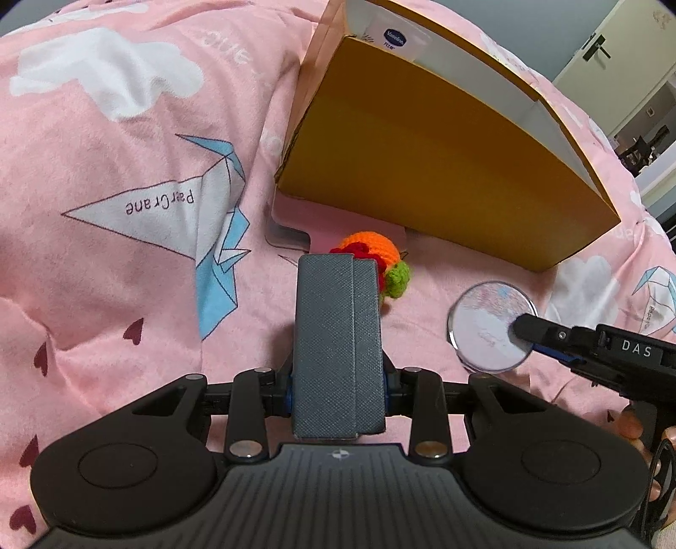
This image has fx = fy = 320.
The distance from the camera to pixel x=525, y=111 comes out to 32.8cm.
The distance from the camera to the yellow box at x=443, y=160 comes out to 17.7cm.
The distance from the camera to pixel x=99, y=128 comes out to 10.0cm.
